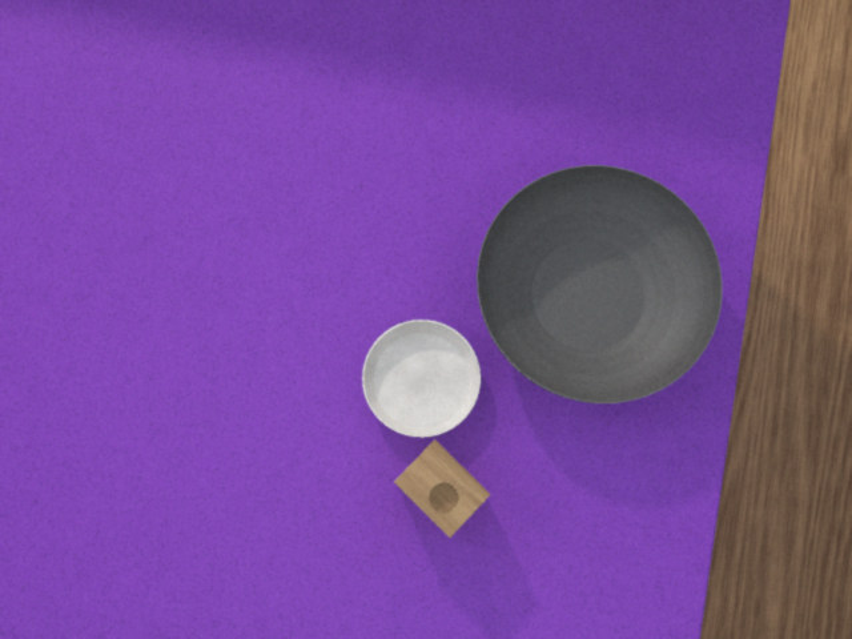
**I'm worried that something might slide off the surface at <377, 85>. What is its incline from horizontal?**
0°.

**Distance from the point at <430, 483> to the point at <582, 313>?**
8 inches.

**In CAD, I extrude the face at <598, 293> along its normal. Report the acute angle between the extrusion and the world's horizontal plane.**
90°.

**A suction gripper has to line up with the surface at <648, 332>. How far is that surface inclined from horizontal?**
26°.

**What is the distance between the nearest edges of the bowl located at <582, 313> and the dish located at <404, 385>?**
1 inch.

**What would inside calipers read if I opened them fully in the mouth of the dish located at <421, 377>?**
4 inches.

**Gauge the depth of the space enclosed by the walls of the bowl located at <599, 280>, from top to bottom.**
2 inches.

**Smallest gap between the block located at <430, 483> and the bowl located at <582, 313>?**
3 inches.

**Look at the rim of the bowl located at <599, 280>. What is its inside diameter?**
8 inches.

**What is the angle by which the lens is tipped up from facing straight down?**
12°.

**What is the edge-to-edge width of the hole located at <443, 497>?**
1 inch.

